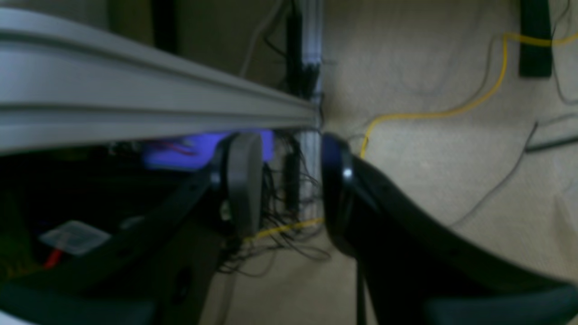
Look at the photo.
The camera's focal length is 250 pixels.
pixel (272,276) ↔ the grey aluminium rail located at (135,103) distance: 1005 mm
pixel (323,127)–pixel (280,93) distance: 450 mm
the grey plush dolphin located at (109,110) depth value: not found
